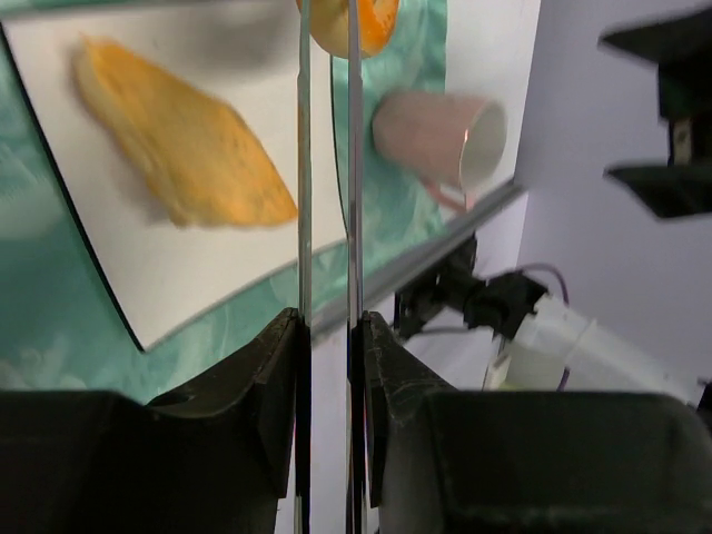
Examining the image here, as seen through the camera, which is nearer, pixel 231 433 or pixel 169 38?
pixel 231 433

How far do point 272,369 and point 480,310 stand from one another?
52.2cm

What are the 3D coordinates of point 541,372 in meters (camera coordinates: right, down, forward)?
(0.449, 0.234, 1.007)

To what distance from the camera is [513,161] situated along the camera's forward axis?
71.5 centimetres

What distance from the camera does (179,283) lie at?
0.32 meters

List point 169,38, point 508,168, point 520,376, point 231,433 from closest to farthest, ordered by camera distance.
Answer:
point 231,433, point 169,38, point 508,168, point 520,376

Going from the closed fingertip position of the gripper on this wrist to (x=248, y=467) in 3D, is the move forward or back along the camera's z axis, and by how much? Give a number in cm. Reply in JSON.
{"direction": "back", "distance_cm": 7.6}

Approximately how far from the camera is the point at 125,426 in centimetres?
4.0

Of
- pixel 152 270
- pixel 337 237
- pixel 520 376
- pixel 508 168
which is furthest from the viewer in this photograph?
pixel 520 376

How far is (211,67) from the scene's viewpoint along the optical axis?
0.28m

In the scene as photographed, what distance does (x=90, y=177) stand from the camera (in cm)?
25.3

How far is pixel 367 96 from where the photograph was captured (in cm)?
40.7

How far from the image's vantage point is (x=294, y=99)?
341 mm

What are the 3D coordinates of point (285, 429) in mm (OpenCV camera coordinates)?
(-16, 40, 111)

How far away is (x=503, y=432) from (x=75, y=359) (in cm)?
33.8

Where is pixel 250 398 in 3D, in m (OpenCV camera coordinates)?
(-0.017, 0.023, 0.077)

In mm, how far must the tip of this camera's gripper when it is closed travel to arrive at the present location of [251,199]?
162

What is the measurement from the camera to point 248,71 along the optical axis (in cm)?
30.3

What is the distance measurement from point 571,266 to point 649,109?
11.88 inches

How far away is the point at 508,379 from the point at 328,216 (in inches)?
33.50

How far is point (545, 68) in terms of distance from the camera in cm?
65.0

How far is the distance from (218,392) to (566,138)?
2.496 ft

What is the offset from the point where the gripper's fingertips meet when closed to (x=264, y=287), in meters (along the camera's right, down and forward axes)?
(-0.071, -0.002, 0.251)

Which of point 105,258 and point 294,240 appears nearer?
point 105,258

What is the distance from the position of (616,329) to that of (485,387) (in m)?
0.34

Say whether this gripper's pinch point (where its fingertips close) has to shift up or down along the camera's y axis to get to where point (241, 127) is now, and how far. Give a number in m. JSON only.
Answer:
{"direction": "up", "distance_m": 0.108}
